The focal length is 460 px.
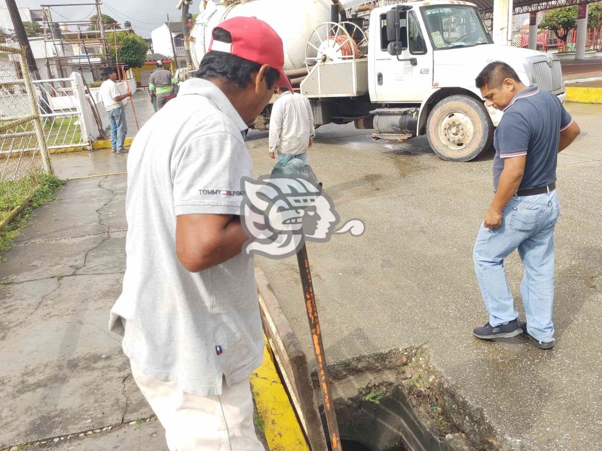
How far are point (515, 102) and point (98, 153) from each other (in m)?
10.8

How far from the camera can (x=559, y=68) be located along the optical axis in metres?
7.56

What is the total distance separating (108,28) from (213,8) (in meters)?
45.4

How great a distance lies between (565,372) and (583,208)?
10.0ft

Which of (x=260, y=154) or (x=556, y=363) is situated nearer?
(x=556, y=363)

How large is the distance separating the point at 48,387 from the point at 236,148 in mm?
2322

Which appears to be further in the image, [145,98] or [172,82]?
[145,98]

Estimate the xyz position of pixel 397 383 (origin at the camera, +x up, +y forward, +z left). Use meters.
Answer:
(-0.95, 2.79, -0.58)

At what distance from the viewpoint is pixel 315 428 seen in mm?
2108

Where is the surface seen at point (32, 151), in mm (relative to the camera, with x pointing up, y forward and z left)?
(1252, 7840, 4553)

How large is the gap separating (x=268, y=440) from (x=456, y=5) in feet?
25.5

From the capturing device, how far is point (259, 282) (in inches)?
126

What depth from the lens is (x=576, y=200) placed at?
17.4 ft

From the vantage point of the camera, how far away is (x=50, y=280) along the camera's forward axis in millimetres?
4252

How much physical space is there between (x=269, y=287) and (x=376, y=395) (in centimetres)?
96

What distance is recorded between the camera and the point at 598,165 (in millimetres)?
6530

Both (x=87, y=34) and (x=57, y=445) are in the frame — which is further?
(x=87, y=34)

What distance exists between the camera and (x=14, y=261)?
472cm

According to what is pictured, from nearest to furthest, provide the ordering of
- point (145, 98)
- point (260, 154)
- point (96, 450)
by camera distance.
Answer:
point (96, 450) < point (260, 154) < point (145, 98)

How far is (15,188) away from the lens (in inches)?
270

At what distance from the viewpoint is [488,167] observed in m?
7.04

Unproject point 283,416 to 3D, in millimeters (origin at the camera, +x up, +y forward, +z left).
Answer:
(-1022, 2501, 96)

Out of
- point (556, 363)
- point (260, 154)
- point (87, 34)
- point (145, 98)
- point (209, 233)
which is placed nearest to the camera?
point (209, 233)
